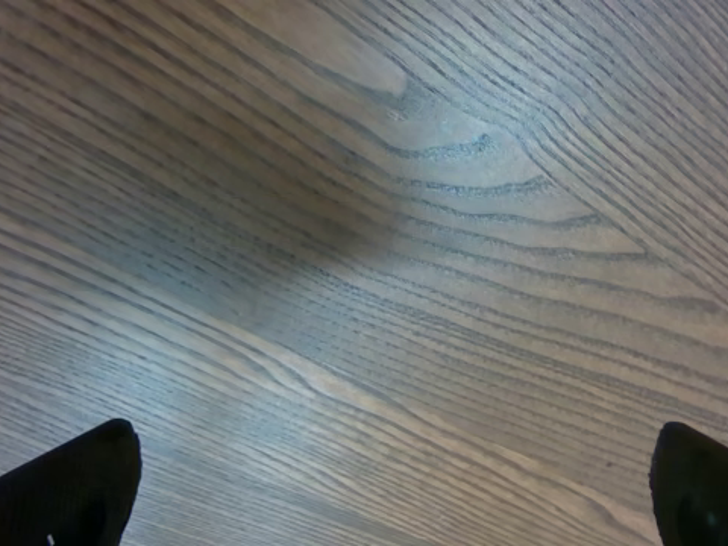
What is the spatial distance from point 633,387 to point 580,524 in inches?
3.75

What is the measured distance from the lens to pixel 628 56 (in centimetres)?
18.7

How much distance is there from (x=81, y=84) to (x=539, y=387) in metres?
0.233

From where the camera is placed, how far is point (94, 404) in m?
0.223

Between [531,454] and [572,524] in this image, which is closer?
[531,454]

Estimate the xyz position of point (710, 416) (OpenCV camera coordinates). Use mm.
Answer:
(191, 79, 259)

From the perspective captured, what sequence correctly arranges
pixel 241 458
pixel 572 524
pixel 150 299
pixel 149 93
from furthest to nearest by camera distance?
1. pixel 572 524
2. pixel 241 458
3. pixel 150 299
4. pixel 149 93

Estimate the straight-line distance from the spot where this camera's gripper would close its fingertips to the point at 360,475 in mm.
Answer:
172

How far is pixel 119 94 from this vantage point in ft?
0.584

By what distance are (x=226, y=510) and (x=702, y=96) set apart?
0.954 feet

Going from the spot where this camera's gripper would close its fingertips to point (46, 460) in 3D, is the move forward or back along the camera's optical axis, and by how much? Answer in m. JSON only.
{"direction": "back", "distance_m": 0.017}

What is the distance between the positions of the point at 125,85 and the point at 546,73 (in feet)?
0.510

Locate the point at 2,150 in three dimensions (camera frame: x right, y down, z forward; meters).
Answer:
(-0.129, -0.044, 0.182)

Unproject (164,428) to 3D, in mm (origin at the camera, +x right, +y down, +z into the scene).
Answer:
(-92, 72, 231)

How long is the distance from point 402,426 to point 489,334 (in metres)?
0.064

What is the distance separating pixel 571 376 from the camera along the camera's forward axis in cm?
24.1

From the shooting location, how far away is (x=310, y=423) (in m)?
0.237

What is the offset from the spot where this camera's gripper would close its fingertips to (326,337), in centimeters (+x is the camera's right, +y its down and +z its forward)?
(-2.0, -0.5, 12.6)

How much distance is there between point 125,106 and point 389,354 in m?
0.145

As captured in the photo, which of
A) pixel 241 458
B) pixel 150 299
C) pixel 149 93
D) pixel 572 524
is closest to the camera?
pixel 149 93

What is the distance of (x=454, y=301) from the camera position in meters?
0.219

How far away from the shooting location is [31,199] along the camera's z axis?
18.9 centimetres

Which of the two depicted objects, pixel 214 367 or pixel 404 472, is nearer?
pixel 214 367

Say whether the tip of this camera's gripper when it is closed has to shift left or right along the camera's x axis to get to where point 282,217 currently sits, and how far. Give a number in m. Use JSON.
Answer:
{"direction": "left", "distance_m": 0.036}

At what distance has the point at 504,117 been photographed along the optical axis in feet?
0.629

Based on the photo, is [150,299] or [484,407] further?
[484,407]

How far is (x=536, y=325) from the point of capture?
8.97 inches
